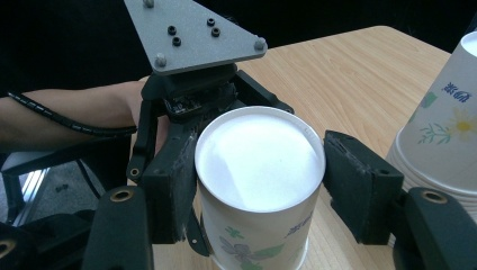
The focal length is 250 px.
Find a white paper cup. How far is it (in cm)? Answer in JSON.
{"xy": [260, 153], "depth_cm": 9.5}
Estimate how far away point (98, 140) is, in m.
0.403
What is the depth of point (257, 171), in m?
0.090
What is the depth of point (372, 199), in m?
0.070
